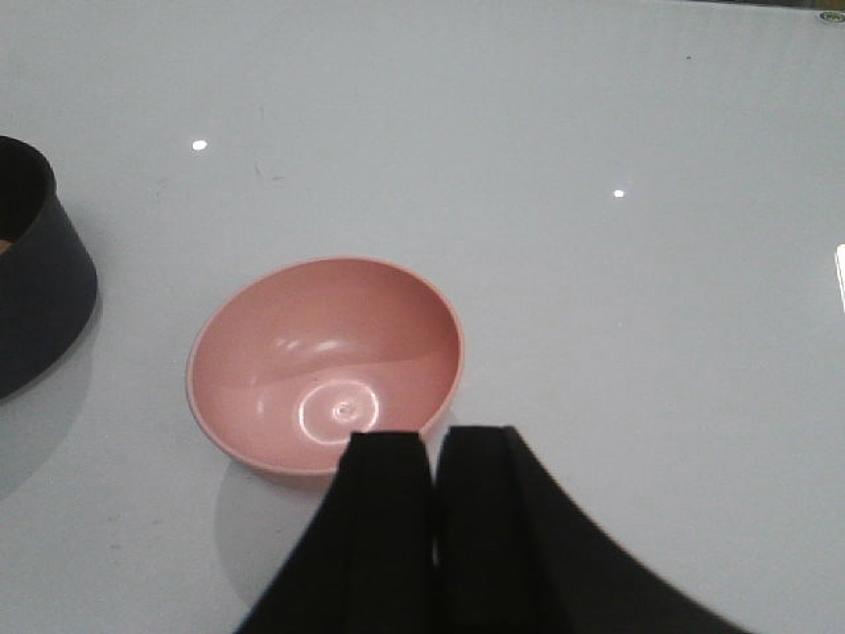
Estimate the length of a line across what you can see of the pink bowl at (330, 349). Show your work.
Real size ~ 13.0 cm
Opposite edges: (196, 416), (452, 310)
Size in pixels = sqrt((452 - 196)**2 + (416 - 310)**2) = 277 px
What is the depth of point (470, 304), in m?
0.42
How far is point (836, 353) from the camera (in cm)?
38.1
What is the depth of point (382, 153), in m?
0.54
